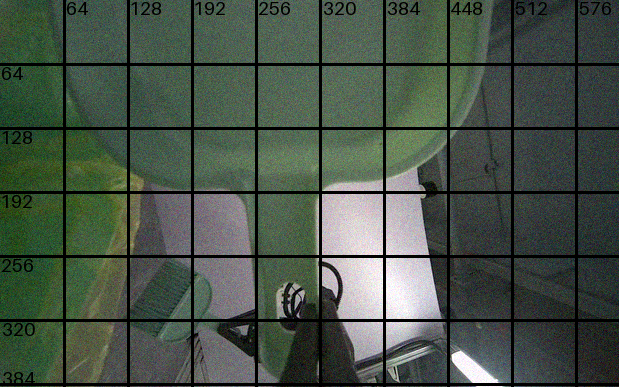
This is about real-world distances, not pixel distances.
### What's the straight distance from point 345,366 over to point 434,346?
1009 millimeters.

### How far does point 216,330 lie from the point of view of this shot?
414 millimeters.

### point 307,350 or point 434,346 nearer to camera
Point 307,350.

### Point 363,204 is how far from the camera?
852 millimeters.

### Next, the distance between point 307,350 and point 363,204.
810 millimeters.

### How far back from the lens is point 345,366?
63 millimeters.

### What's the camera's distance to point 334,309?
88 millimeters.

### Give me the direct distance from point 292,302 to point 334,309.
187 millimeters.

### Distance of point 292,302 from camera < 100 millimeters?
No.

